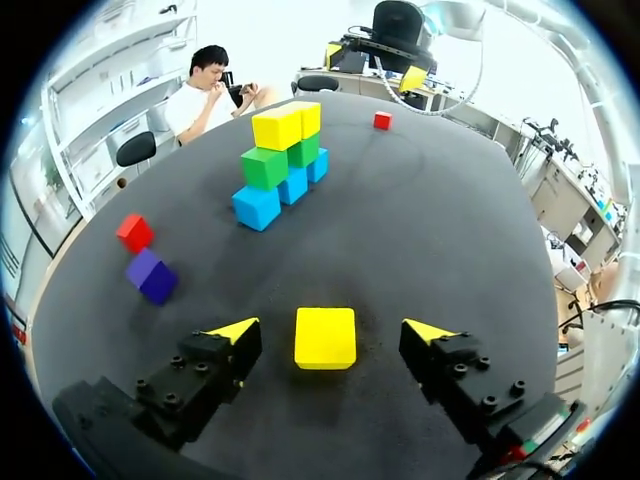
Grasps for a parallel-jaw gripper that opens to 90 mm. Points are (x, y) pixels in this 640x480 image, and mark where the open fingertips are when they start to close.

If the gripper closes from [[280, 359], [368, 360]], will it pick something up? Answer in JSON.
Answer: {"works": true}

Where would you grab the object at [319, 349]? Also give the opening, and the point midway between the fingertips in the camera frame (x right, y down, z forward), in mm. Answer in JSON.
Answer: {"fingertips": [[282, 342], [366, 344]], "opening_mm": 52, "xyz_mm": [-3, 61, 119]}

